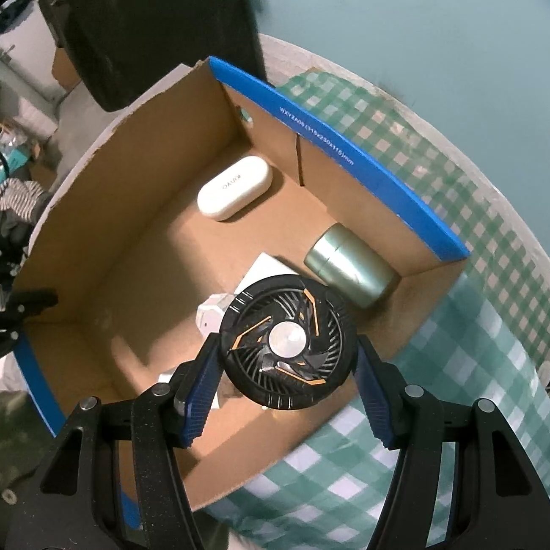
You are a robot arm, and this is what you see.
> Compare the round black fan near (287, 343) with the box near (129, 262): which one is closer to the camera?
the round black fan
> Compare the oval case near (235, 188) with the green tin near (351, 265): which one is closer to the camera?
the green tin
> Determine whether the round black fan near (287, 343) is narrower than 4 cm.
no
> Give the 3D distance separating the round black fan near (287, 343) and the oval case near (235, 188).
6.1 in
